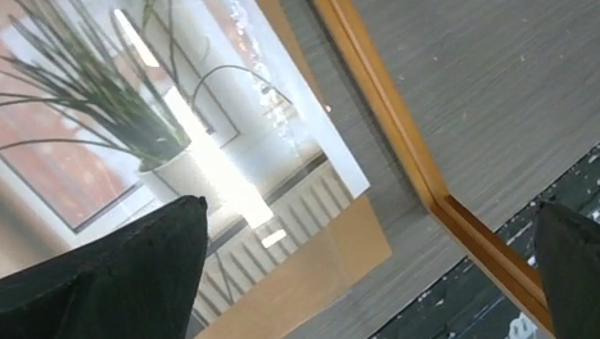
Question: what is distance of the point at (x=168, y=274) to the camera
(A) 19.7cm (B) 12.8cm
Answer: (B)

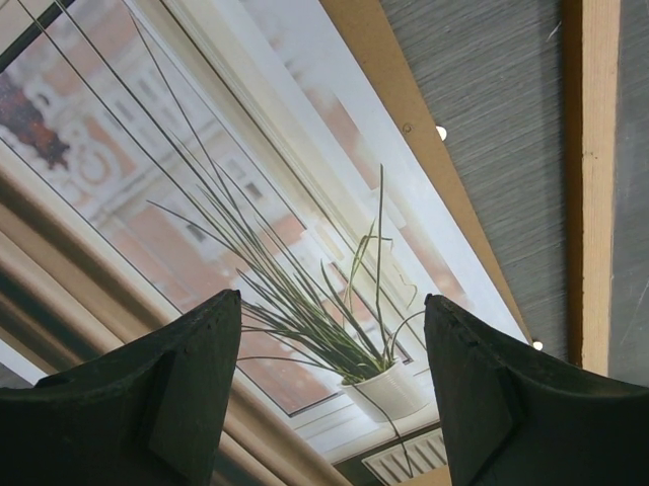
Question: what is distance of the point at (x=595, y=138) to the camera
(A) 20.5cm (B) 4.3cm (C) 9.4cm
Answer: (A)

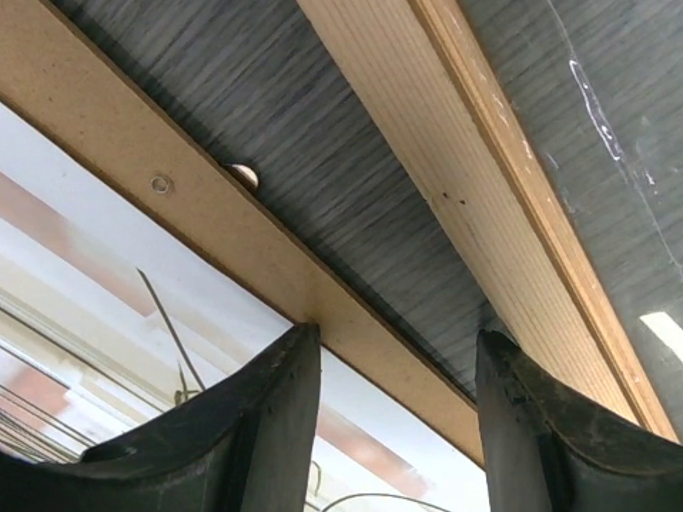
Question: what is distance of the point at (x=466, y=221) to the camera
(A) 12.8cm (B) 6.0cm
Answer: (A)

